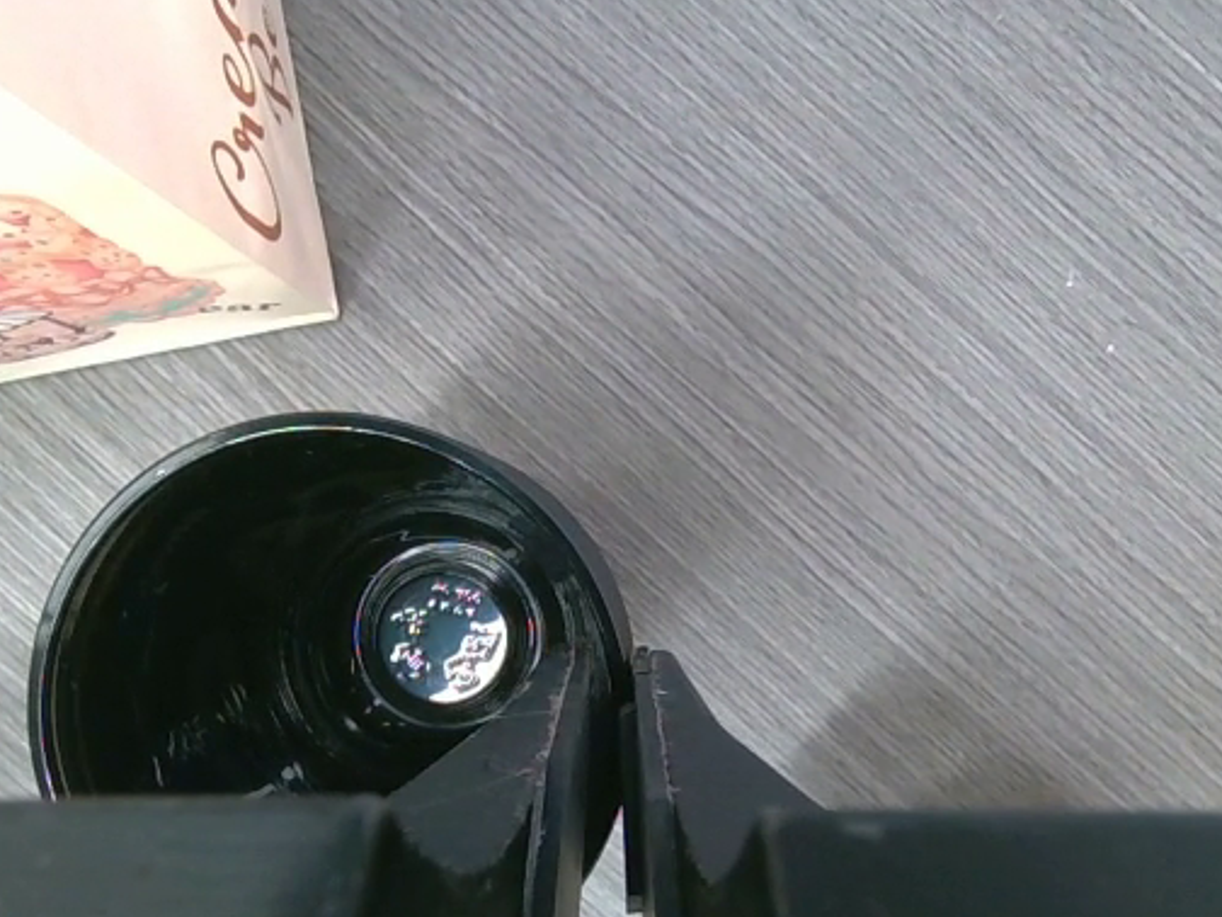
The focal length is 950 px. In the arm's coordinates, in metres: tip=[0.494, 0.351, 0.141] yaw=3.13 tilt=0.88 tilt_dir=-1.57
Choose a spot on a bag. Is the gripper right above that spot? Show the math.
Bag: pixel (81, 188)
Going straight down, the gripper lands at: (609, 671)
Error right in the image ≈ -0.092 m
Error up in the image ≈ 0.080 m
Image right, in the arm's axes = (cos(yaw), sin(yaw)) = (cos(3.13), sin(3.13)) = (-1.000, 0.012)
Image up, in the arm's axes = (-sin(yaw), cos(yaw)) = (-0.012, -1.000)
Move = error right × image right + error up × image up = -0.092 × (-1.000, 0.012) + 0.080 × (-0.012, -1.000) = (0.091, -0.081) m
Target = tip + move = (0.494, 0.351) + (0.091, -0.081) = (0.585, 0.270) m
Distance to move = √(0.091² + (-0.081)²) = 0.122 m
Lined up (within 0.02 m)? 0.122 ≥ 0.02, so no
